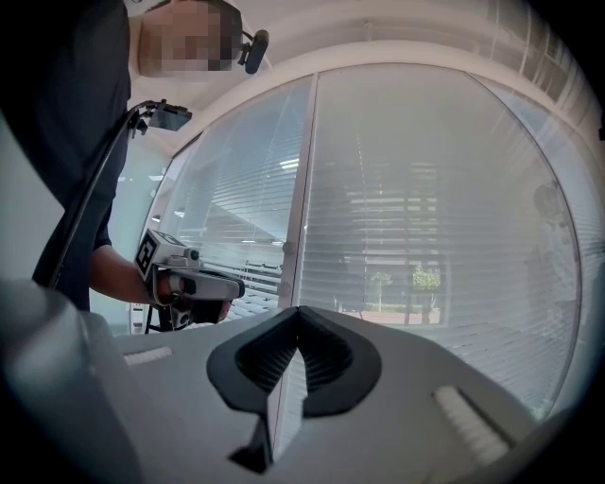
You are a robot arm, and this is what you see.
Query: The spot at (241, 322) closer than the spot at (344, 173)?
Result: Yes.
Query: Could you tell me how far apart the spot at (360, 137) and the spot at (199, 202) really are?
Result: 770 millimeters.
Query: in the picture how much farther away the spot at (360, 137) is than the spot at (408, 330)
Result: 185 millimeters.
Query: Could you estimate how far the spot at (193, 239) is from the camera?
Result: 569 millimeters.
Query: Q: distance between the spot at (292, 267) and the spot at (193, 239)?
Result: 535 millimeters.
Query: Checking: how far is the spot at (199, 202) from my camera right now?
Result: 646 millimeters.
